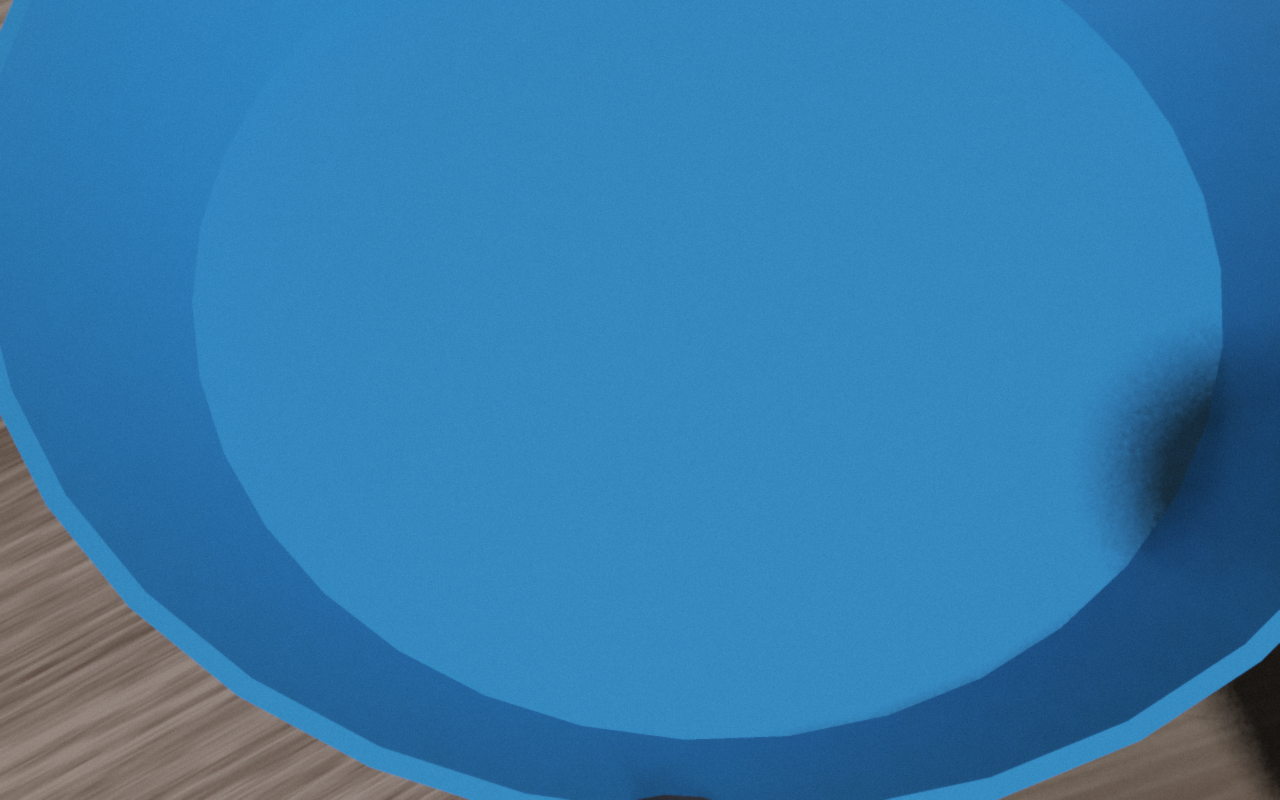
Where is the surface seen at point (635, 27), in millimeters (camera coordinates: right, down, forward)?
(-1, -73, 347)

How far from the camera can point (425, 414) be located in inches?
11.96

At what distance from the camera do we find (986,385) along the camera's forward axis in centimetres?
30.6

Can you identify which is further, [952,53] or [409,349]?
[952,53]

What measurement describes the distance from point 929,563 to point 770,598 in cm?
2.7

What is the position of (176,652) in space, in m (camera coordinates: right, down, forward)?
(-0.076, 0.041, 0.288)

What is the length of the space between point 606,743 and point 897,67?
149mm

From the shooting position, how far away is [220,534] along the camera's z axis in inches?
10.92

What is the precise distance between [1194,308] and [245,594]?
0.563 ft

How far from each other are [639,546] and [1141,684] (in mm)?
86

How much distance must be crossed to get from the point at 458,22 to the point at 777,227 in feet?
0.258

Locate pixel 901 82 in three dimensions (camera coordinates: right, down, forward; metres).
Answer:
(0.050, -0.061, 0.339)

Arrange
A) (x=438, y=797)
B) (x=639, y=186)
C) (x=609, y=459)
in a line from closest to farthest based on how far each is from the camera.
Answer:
1. (x=438, y=797)
2. (x=609, y=459)
3. (x=639, y=186)

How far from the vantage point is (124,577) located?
0.244 meters

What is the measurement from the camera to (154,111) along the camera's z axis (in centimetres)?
31.8

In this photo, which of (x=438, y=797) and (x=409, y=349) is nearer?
(x=438, y=797)

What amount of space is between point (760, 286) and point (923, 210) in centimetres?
3.5

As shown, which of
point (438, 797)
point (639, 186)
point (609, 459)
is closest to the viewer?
point (438, 797)

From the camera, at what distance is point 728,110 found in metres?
0.336

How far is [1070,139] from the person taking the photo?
1.090 ft

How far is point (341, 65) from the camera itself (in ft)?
1.123

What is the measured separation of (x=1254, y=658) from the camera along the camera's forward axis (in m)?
0.237
